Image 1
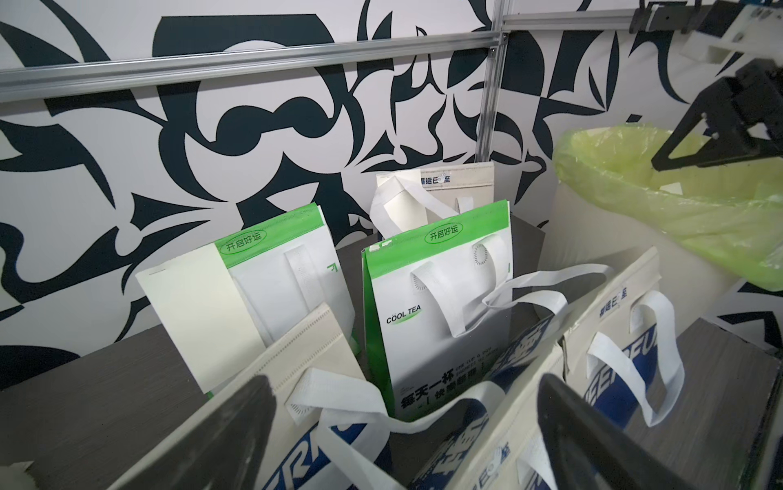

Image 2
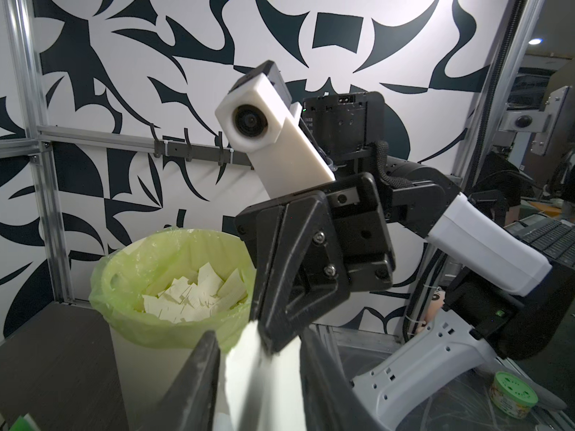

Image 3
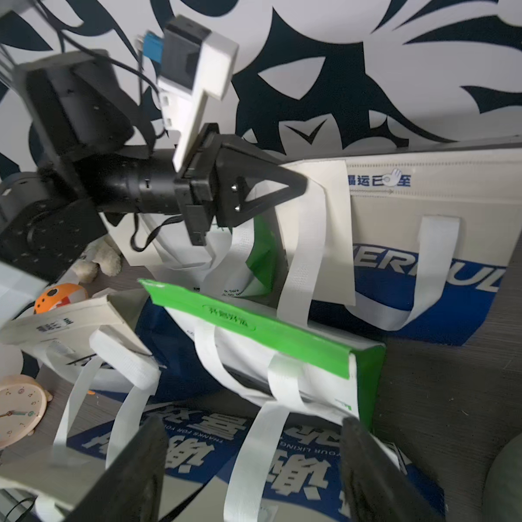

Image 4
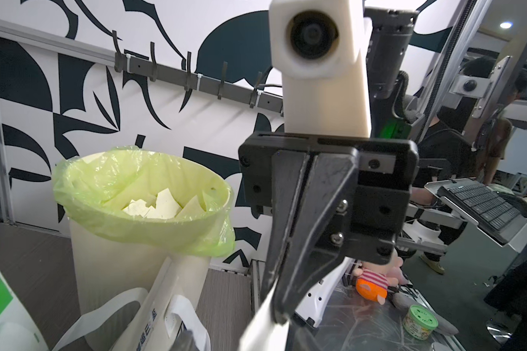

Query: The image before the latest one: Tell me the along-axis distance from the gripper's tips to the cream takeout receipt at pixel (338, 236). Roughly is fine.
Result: About 186 millimetres, forward only.
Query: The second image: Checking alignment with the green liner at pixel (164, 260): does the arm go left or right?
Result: Hmm, left.
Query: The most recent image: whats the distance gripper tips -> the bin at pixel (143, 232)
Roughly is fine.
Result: My estimate: 267 millimetres.
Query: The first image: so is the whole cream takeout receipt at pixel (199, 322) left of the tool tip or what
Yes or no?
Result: yes
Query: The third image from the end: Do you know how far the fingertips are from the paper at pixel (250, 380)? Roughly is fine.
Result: It measures 14 millimetres.
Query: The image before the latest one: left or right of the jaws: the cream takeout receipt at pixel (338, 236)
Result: Right, as far as I can tell.
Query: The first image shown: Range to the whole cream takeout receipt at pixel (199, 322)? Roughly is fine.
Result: Somewhere near 287 millimetres.
